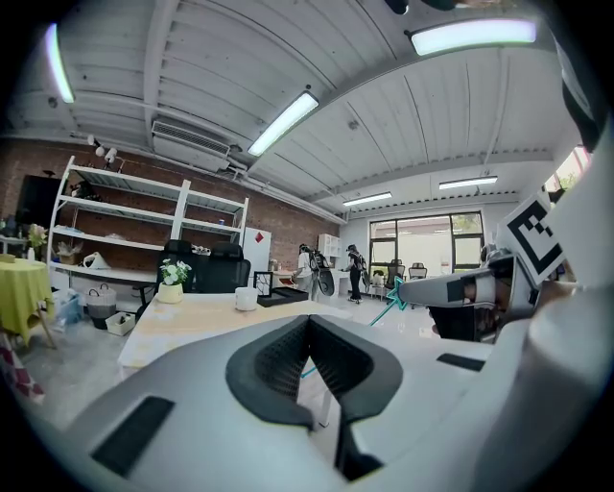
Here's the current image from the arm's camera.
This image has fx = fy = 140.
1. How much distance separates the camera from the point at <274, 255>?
332 centimetres.
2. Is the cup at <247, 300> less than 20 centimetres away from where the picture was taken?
No.
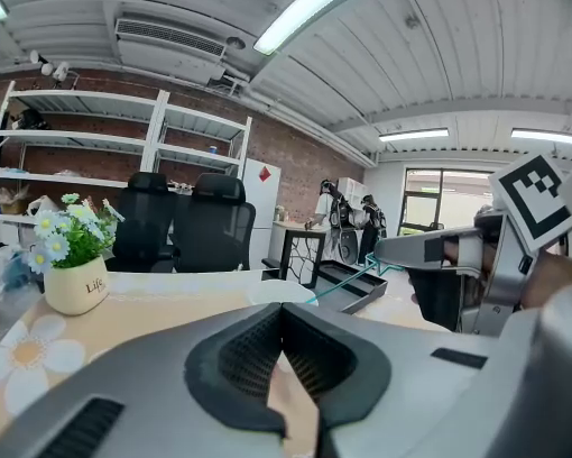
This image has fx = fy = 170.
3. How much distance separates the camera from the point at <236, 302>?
33 centimetres.
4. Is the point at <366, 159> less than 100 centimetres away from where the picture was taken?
No.
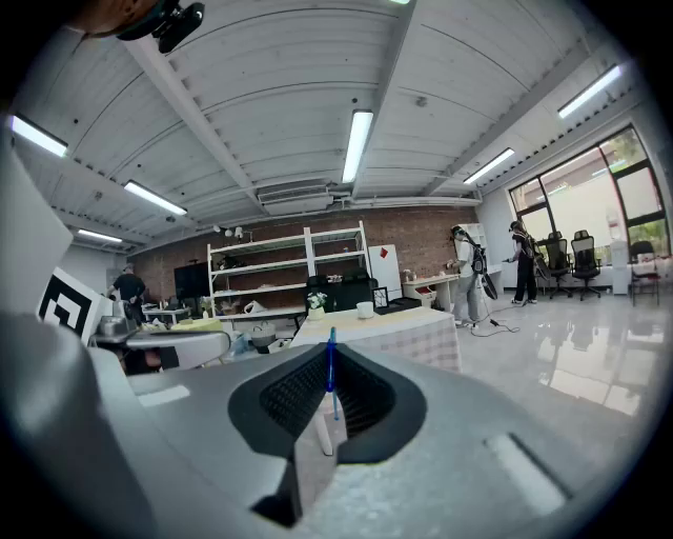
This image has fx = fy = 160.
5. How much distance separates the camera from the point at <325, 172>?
248 centimetres.
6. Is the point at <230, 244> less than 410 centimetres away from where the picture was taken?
Yes.
